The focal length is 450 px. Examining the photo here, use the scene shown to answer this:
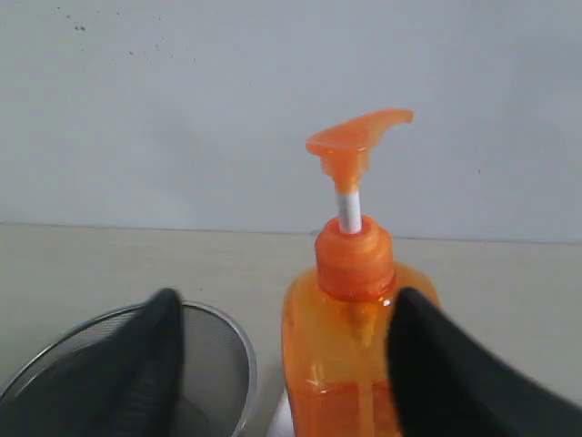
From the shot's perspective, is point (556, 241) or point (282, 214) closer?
point (556, 241)

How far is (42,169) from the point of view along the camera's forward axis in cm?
75.8

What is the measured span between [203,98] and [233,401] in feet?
1.248

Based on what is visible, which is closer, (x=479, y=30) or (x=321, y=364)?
(x=321, y=364)

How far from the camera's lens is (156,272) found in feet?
2.131

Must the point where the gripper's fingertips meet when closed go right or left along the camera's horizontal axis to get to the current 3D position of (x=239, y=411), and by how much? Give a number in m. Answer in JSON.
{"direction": "left", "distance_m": 0.039}

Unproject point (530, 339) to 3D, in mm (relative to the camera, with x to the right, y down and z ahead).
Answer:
(235, 136, 441)

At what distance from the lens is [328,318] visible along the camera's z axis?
0.209m

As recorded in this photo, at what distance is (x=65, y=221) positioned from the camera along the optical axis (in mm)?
809

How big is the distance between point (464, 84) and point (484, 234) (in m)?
0.201

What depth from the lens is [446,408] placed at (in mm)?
83

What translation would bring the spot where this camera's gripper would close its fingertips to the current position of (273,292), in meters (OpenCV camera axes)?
(-0.020, 0.085, 0.446)

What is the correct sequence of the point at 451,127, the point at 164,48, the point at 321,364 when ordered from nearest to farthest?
the point at 321,364, the point at 451,127, the point at 164,48

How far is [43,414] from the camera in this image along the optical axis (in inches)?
2.47

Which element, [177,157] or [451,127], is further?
[177,157]

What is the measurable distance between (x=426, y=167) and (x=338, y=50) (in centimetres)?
17.7

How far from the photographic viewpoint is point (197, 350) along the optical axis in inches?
17.27

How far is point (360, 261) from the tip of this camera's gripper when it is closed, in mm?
80

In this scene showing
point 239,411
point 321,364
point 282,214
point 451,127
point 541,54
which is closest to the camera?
point 321,364

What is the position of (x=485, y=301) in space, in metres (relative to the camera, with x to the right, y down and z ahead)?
(0.215, 0.112, 0.494)

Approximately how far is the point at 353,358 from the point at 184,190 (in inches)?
21.13

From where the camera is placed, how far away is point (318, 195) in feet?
2.044

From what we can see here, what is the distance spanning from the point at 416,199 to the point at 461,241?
8.6 centimetres

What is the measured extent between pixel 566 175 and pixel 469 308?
0.188 m

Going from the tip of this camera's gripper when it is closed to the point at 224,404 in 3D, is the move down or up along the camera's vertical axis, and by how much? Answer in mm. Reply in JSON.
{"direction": "down", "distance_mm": 152}

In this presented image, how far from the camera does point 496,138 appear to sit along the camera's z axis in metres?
0.512

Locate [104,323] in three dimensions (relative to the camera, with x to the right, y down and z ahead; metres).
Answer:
(-0.182, 0.122, 0.445)
